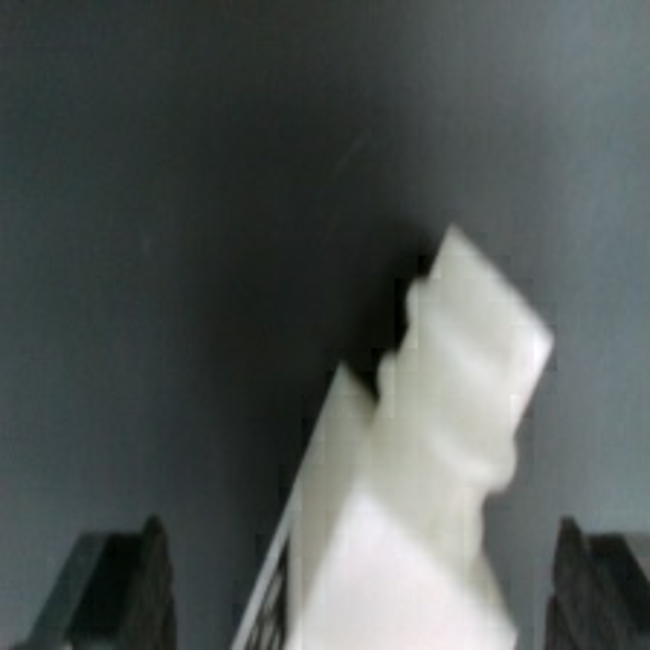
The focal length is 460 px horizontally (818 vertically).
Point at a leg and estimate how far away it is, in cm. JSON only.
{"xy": [407, 465], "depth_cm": 7.2}
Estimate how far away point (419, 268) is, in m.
0.094
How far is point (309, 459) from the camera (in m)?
0.095
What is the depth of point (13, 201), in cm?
8.7
